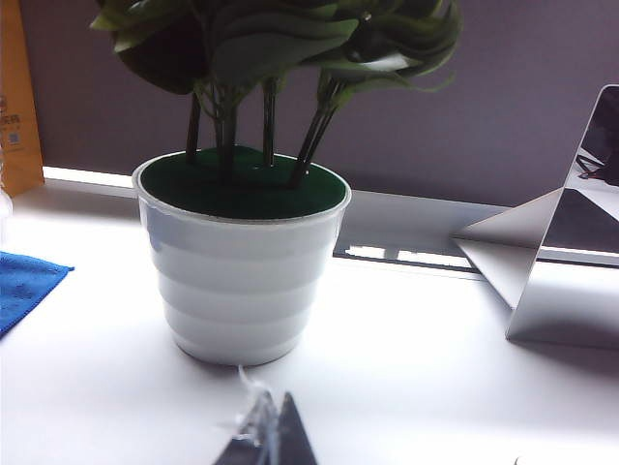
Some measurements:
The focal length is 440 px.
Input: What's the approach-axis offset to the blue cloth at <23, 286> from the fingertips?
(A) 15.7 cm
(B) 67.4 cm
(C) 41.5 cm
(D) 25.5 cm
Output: (D)
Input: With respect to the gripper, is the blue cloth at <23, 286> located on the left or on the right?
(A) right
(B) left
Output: (B)
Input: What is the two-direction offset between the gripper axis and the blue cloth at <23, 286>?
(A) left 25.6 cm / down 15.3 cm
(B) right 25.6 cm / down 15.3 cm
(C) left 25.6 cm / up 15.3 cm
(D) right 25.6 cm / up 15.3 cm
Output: (A)
